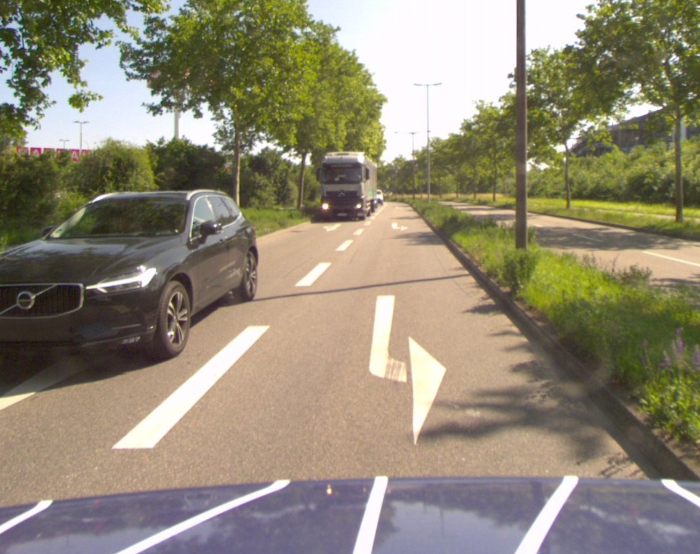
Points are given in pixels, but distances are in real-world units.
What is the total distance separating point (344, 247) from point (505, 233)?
552 centimetres

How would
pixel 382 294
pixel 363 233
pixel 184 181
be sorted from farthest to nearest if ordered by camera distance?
pixel 184 181 > pixel 363 233 > pixel 382 294

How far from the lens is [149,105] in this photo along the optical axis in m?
21.0

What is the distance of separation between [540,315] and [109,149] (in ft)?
82.3

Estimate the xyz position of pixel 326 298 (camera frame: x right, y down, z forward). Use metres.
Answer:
(-0.35, 0.31, 9.15)

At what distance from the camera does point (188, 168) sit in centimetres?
3530

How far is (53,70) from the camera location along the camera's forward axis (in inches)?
379

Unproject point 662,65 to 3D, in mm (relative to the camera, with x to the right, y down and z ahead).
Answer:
(13782, -9231, 22880)

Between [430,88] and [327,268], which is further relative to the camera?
[430,88]

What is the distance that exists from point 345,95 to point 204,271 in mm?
31598

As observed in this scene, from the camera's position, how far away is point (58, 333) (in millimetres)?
4805

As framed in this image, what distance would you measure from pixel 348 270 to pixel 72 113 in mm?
6563

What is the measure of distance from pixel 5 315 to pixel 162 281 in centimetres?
123

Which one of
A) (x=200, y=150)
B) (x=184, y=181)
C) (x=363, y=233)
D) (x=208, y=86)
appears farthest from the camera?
(x=200, y=150)

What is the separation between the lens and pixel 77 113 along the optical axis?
453 inches

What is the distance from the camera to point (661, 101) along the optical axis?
22.1 m

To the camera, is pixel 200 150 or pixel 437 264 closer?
pixel 437 264

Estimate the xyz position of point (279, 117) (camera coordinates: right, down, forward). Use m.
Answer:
(-3.04, -6.96, 23.93)

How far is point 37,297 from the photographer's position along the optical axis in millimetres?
4773

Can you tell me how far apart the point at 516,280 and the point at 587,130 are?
34788 mm

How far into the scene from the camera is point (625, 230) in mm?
22516

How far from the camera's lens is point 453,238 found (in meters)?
16.4

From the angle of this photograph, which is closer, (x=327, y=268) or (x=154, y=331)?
(x=154, y=331)
